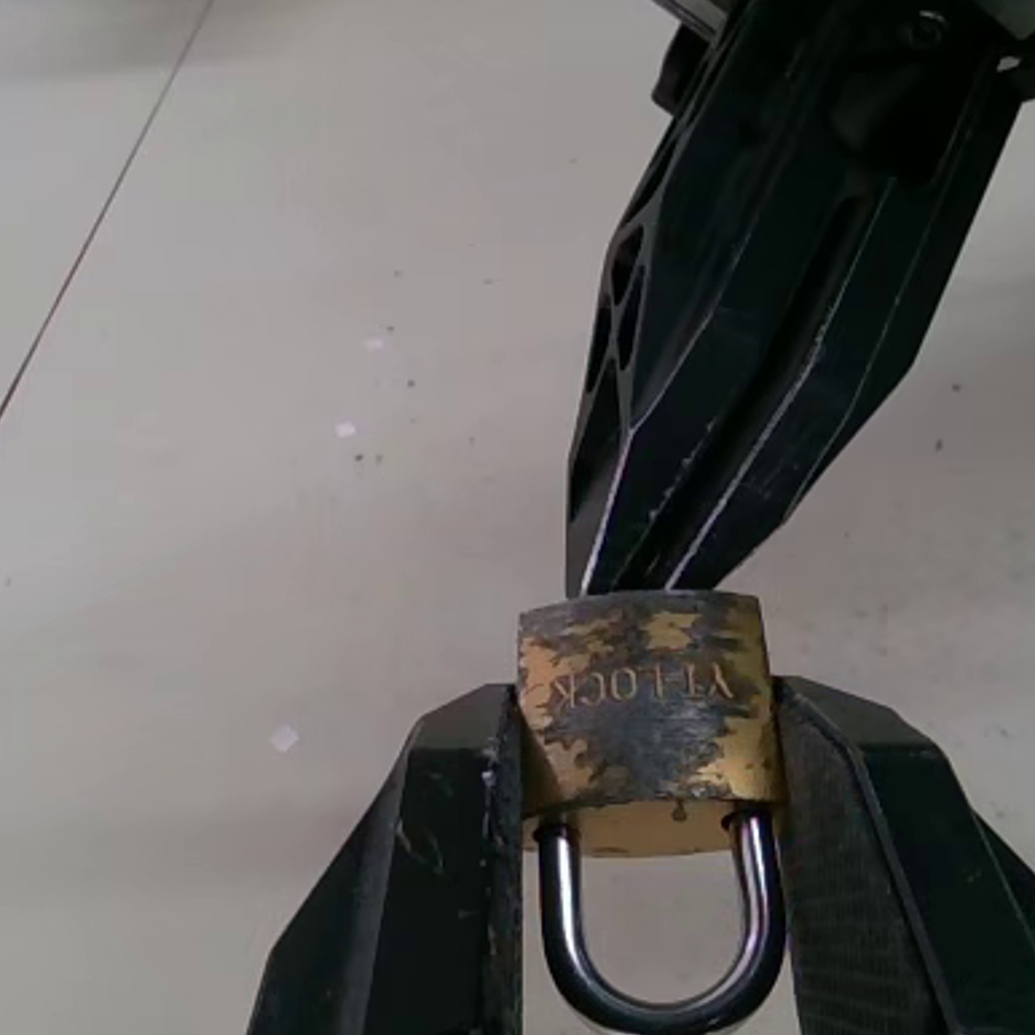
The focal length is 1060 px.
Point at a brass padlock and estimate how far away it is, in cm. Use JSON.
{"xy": [647, 717], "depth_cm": 9.1}
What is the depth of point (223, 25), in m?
0.420
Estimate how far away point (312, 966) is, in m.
0.066
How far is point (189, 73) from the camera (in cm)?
39.3
